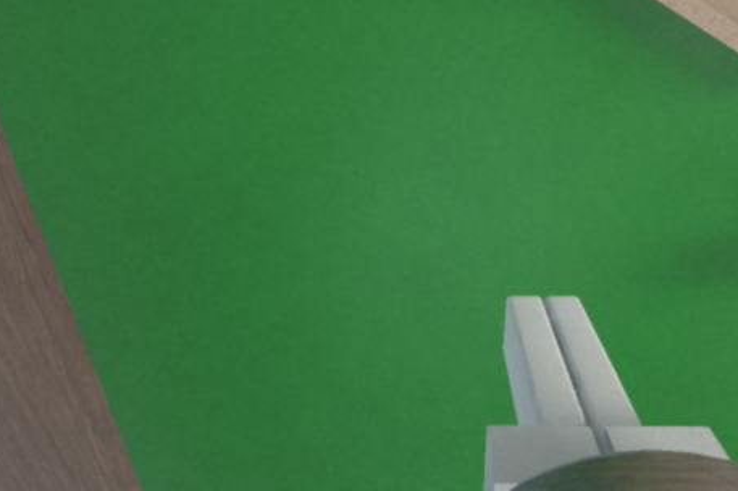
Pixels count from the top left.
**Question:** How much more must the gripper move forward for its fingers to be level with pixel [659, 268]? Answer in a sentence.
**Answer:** For the fingertips to be even with pixel [659, 268], the arm must advance 11.1cm.

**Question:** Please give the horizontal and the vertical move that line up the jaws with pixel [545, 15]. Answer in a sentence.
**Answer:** Before approaching pixel [545, 15], the arm must first move 1.8cm to the right and 8.8cm up.

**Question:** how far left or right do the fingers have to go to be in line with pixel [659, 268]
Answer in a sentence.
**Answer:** The horizontal offset in the image from the tool tip to pixel [659, 268] is 9.2cm to the right.

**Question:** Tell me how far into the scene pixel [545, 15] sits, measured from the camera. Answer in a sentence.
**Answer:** From the viewpoint of this photo, pixel [545, 15] is 22.1cm away.

